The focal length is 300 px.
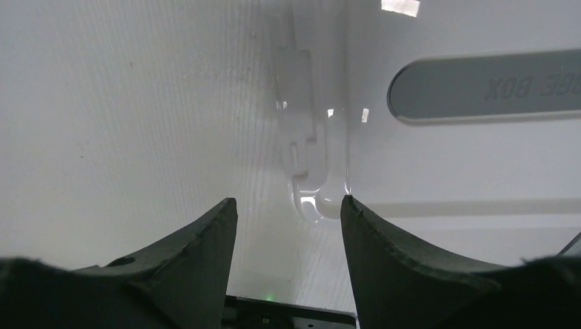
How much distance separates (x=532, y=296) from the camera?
0.04 metres

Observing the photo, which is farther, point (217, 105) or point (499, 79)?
point (217, 105)

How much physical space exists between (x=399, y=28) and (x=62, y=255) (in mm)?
357

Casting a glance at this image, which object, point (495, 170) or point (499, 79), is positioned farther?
point (495, 170)

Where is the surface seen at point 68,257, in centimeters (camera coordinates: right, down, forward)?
(-22.1, 9.3, 29.7)

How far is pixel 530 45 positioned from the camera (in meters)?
0.14

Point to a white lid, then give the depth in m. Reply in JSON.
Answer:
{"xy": [473, 175], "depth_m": 0.181}

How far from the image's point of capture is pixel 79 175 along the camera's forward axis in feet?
0.76

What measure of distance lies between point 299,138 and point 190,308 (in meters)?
0.12

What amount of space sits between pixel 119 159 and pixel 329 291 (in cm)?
22.5

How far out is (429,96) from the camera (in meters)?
0.15

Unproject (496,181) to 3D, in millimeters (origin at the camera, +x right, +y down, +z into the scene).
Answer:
(131, 10, 182)

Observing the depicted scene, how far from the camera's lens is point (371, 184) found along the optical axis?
0.629 feet

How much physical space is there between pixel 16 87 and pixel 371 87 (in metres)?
0.22

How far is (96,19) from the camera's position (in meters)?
0.16

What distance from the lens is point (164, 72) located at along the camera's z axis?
176 mm

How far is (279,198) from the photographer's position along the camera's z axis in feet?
0.74
